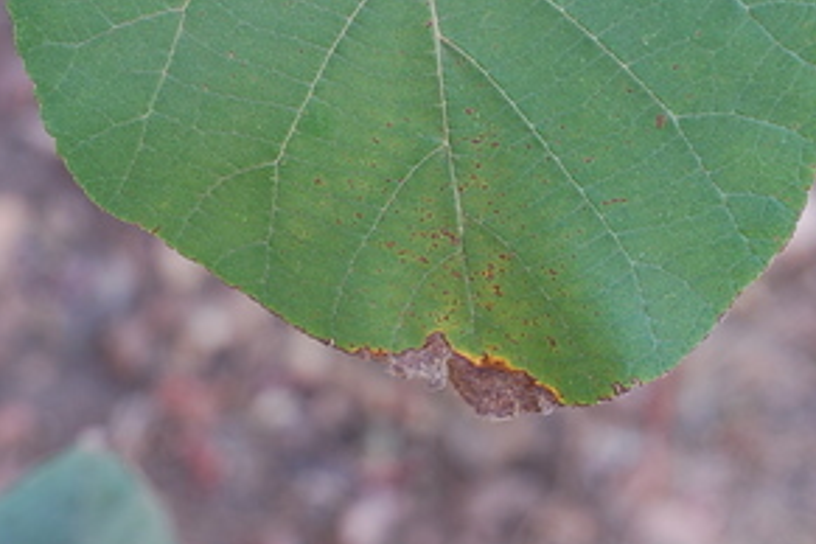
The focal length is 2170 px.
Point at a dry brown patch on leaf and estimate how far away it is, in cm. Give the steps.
Location: (472, 379)
Edges: (360, 351), (556, 405)
Span in pixels = √((556 − 360)² + (405 − 351)²) = 203 px
Actual span ≈ 2.9 cm
Depth = focal length × actual span ÷ span in pixels = 2170 × 2.9 ÷ 203 = 31.0 cm
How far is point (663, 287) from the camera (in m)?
0.299
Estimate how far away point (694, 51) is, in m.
0.295
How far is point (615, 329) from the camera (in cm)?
30.1
